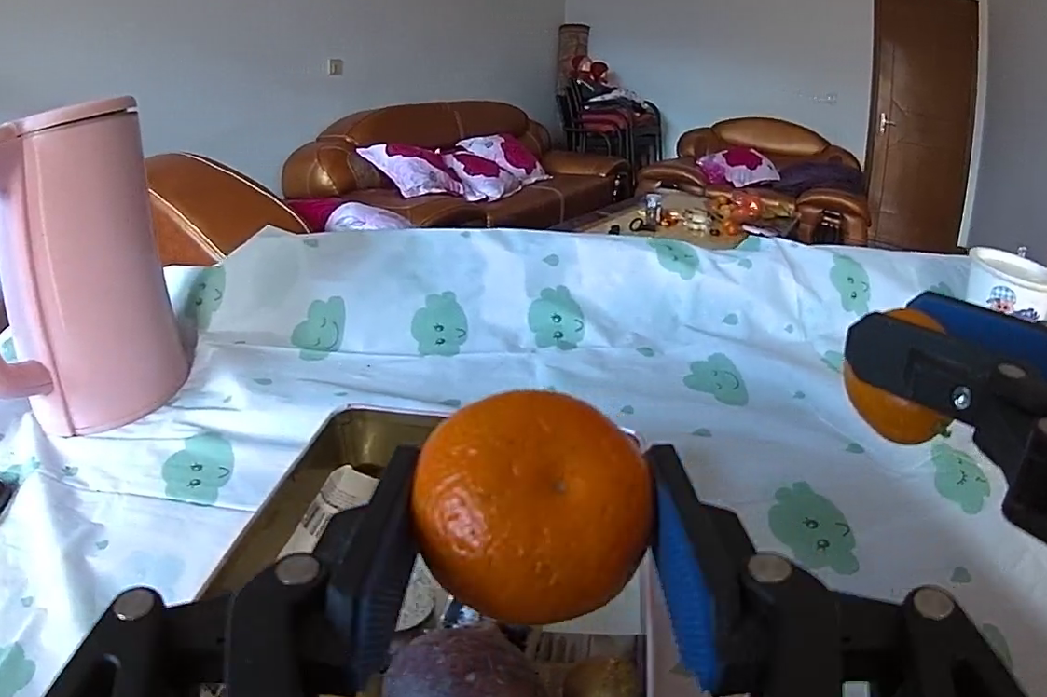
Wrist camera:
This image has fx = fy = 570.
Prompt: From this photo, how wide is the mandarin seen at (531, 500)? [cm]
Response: Roughly 4.4 cm.

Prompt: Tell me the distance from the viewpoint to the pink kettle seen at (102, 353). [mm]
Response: Close to 298 mm.

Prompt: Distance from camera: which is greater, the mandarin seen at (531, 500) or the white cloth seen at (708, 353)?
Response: Looks like the white cloth.

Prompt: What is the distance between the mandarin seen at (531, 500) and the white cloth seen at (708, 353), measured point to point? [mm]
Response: It's about 360 mm.

